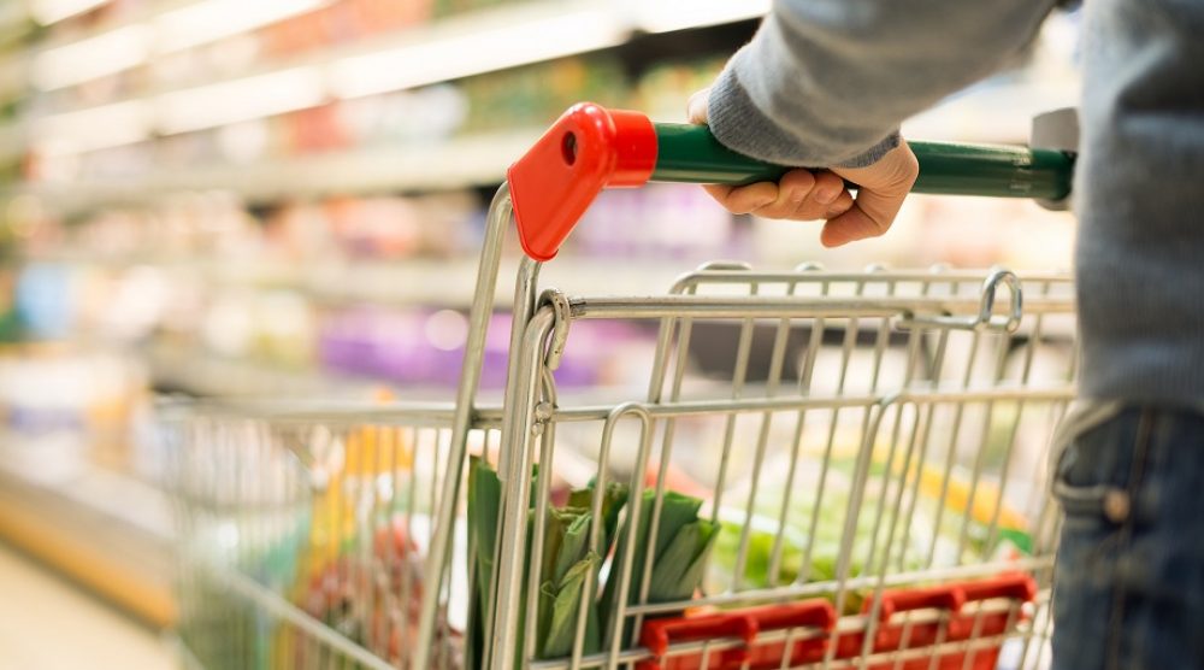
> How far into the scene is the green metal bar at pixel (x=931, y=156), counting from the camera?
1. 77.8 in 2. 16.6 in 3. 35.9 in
3.
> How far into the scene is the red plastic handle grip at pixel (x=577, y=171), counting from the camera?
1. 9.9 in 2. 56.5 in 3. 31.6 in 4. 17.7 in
3.
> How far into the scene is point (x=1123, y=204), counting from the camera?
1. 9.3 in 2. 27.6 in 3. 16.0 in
2.
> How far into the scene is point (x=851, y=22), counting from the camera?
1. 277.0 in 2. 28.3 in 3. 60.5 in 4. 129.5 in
2.
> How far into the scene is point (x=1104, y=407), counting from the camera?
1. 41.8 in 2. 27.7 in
2.
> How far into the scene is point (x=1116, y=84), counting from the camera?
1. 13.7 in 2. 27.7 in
2.
